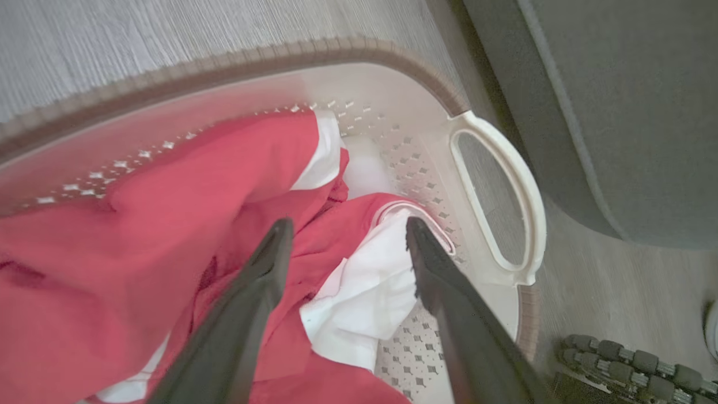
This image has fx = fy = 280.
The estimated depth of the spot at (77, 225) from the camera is 11.4 cm.
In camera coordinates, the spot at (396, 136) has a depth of 20.9 cm.
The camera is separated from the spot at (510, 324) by 19.1 cm.
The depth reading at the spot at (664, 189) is 22.8 cm.
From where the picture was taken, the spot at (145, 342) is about 12.7 cm away.
